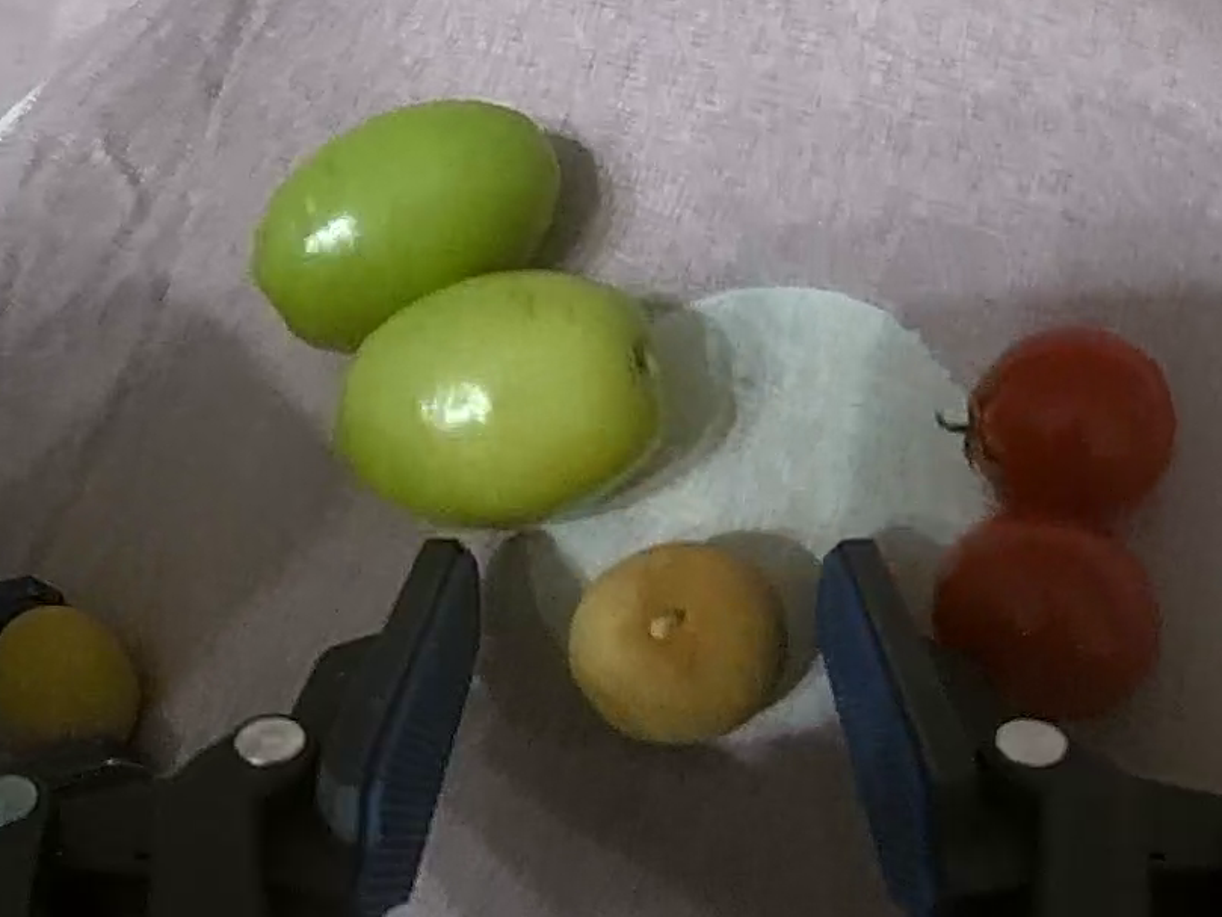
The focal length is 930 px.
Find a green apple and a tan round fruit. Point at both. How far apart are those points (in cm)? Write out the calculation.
Green apple: pixel (431, 194), depth: about 12.9 cm
Tan round fruit: pixel (674, 644), depth: about 10.3 cm
Offset across the image: about 6.6 cm
Depth offset = 12.9 - 10.3 = 2.6 cm
Straight-line distance = sqrt(offset across the image^2 + depth offset^2) = sqrt(6.6^2 + 2.6^2) = 7.1 cm
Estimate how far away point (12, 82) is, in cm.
19.8
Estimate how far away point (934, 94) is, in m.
0.145
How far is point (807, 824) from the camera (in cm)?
11.0
